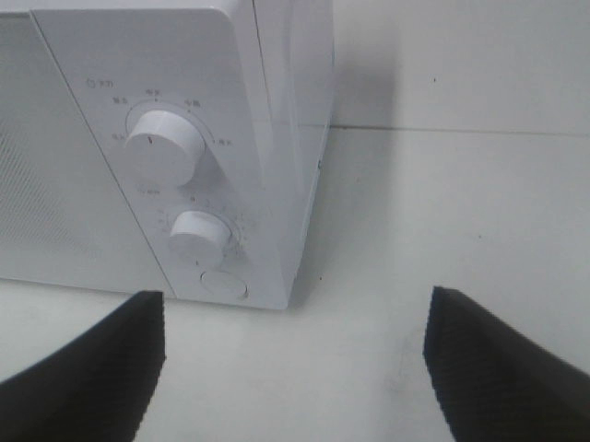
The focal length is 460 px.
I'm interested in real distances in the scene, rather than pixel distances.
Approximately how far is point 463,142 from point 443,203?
0.319 ft

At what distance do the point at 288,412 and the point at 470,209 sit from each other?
0.823ft

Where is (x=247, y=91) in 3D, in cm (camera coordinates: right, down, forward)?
(-2.4, -5.5, 22.9)

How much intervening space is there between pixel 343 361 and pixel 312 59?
0.251 m

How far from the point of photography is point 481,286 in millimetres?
384

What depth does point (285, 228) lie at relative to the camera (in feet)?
1.100

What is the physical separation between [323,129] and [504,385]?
0.417 meters

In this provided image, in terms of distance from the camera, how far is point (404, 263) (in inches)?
15.97

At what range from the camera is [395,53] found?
25.14 inches

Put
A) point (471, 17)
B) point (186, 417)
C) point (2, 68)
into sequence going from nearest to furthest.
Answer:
point (2, 68) → point (186, 417) → point (471, 17)

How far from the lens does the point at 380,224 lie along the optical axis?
0.438 metres

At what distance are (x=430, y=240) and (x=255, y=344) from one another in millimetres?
182

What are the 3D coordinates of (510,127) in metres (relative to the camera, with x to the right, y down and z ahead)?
(0.239, -0.084, 0.516)

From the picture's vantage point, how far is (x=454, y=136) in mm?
515

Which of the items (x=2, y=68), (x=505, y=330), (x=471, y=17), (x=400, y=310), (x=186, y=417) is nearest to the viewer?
(x=505, y=330)

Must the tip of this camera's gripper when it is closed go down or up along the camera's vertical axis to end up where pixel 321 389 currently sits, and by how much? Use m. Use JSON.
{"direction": "down", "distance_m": 0.105}

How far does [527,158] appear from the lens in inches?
18.96

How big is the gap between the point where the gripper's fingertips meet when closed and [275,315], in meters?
0.269

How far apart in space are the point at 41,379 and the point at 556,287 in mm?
397

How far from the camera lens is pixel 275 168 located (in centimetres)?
29.3

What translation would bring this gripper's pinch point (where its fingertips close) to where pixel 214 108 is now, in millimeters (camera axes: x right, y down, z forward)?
(-42, -80, 115)

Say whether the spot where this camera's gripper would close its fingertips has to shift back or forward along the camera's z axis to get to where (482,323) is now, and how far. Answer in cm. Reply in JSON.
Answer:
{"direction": "back", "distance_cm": 2.4}

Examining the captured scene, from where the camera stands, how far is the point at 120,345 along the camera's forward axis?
0.300 feet

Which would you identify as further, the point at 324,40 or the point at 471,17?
the point at 471,17

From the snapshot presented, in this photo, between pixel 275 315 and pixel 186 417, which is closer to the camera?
pixel 186 417

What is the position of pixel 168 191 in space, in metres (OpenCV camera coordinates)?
(-0.079, -0.007, 0.286)

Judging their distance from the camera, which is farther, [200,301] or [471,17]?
[471,17]
